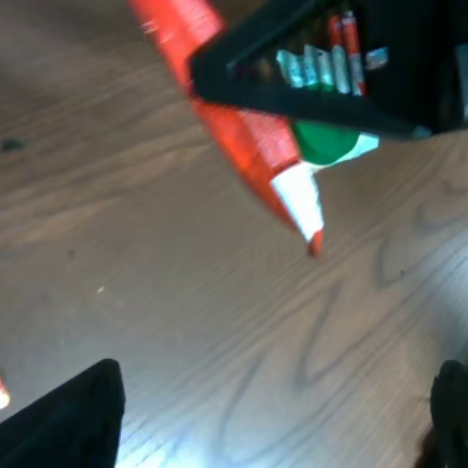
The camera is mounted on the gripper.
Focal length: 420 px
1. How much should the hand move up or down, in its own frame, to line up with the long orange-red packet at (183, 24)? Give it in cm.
Up 7.4 centimeters.
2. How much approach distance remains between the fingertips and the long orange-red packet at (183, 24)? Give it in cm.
Roughly 9.2 centimeters.
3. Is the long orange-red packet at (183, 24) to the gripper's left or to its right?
Left.
